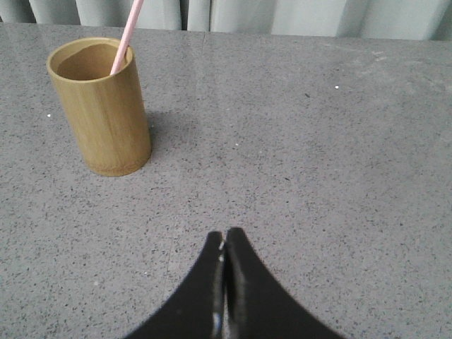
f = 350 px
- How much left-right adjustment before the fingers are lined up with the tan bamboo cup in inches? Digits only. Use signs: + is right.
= -4.5
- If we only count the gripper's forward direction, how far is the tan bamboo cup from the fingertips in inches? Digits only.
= 8.7
